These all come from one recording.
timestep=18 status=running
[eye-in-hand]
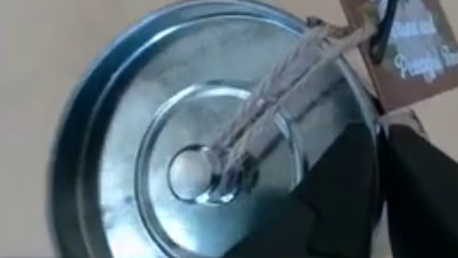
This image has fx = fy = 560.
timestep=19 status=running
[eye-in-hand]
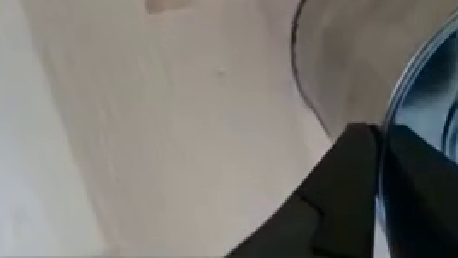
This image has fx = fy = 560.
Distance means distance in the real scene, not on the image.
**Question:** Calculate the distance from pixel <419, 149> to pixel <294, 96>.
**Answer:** Roughly 14.1 cm.

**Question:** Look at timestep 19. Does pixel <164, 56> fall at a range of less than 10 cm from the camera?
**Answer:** No.

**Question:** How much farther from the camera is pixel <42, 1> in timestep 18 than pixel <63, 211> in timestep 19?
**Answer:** 14.7 cm.

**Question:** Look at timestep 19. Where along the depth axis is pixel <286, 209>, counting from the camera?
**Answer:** Roughly 7.2 cm.

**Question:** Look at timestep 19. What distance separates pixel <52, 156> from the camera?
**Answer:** Roughly 25.0 cm.

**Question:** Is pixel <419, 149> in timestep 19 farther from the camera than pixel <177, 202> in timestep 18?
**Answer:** No.

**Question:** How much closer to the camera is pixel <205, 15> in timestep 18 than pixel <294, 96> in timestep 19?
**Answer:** 10.5 cm.

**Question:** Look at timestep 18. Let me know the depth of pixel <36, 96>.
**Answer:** Roughly 38.6 cm.

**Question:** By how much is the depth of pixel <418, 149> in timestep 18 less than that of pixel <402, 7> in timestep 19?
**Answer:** 3.7 cm.

